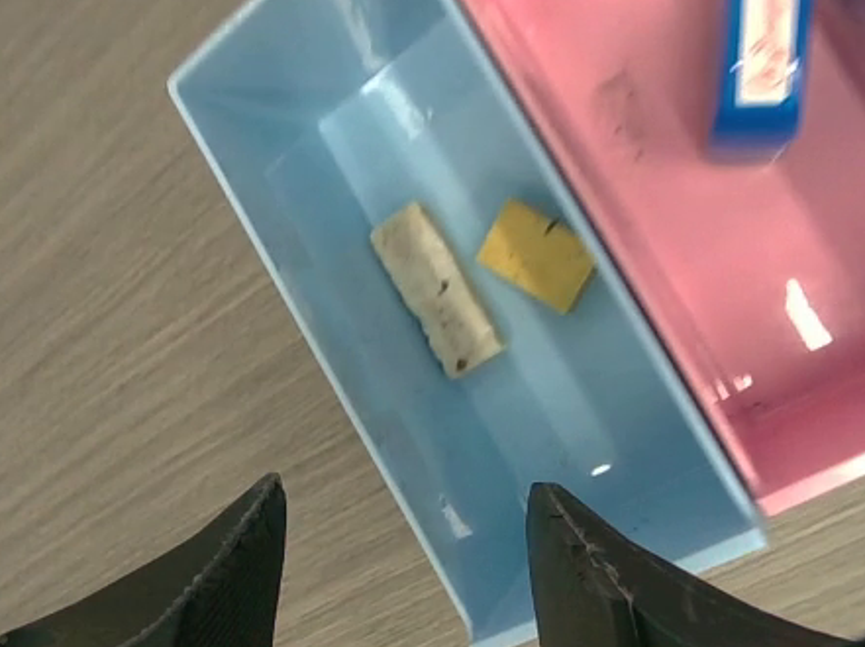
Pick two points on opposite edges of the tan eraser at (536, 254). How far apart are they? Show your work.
Real span ≈ 3.5 cm
Edge pixels: (492, 227), (588, 285)
Span in pixels = √((588 − 492)² + (285 − 227)²) = 112 px
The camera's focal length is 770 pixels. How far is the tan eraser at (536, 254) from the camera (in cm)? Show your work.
Depth = focal length × real span ÷ span in pixels = 770 × 3.5 ÷ 112 = 24.1 cm
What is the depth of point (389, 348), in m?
0.24
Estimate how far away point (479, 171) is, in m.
0.24
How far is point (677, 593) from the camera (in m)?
0.09
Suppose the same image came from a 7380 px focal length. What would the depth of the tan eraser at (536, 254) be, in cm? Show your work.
Depth = focal length × real span ÷ span in pixels = 7380 × 3.5 ÷ 112 = 230.6 cm
